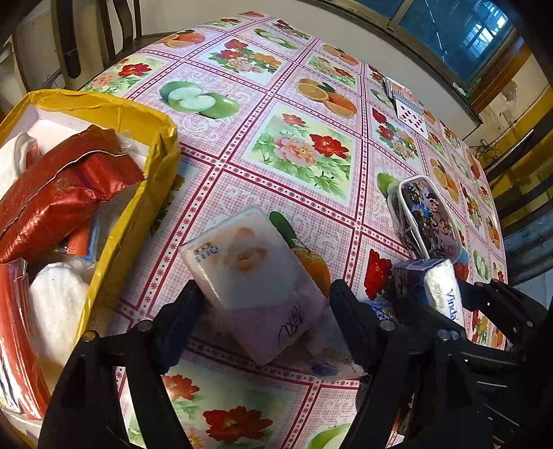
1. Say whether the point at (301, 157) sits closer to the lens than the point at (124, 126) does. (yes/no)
no
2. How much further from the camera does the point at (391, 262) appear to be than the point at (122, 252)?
about 77 mm
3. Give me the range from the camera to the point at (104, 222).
about 110 mm
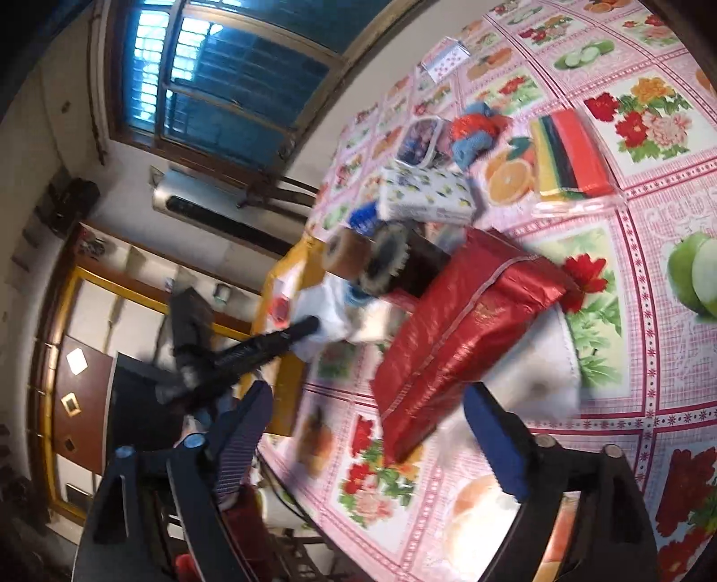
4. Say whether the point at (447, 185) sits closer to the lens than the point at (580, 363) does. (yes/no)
no
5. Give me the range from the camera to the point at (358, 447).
about 213 mm
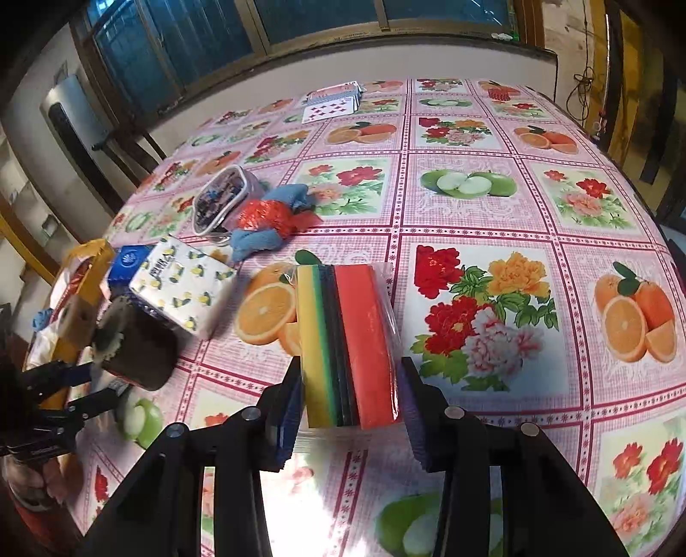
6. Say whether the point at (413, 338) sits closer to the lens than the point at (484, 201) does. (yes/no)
yes
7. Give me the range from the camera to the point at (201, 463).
about 61 mm
